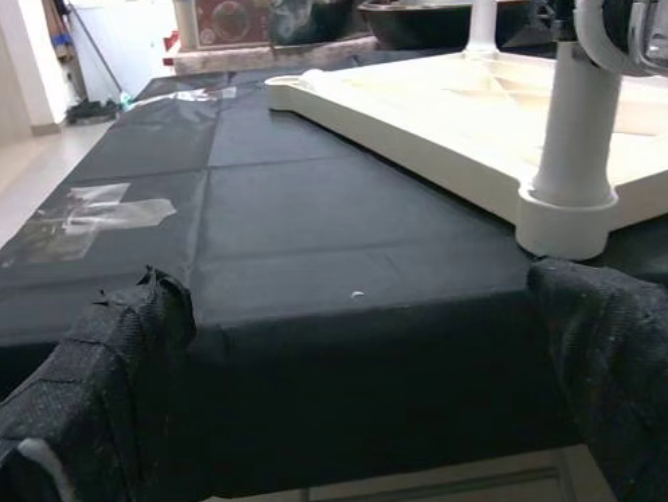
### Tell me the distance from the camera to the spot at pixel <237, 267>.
356 mm

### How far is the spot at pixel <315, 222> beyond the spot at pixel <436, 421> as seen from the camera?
102 mm

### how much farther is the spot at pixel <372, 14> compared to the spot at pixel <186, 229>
742 mm

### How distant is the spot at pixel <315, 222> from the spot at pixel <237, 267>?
81 mm

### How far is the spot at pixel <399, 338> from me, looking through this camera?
297 mm

